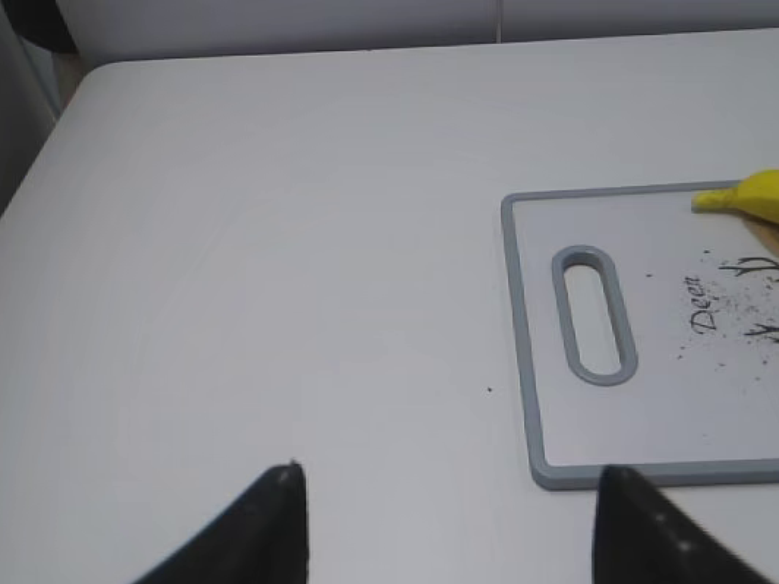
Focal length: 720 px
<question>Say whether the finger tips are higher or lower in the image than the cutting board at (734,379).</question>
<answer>lower</answer>
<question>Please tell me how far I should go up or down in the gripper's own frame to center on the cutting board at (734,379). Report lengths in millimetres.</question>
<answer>down: 96</answer>
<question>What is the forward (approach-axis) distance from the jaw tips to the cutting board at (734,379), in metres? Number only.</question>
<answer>0.271</answer>
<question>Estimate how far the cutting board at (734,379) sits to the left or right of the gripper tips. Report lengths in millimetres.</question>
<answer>right: 163</answer>
